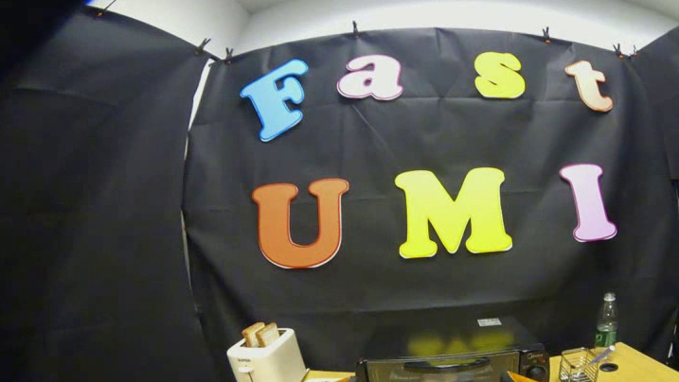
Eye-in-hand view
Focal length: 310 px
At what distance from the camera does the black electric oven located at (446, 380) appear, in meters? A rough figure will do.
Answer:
0.37 m
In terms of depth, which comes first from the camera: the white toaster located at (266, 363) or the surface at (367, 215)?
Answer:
the white toaster located at (266, 363)
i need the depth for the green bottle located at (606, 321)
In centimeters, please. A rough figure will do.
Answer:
42 cm
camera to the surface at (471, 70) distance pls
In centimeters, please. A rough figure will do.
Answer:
95 cm
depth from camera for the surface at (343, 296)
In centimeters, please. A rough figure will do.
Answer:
82 cm
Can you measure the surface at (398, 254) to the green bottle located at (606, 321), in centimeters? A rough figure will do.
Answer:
60 cm
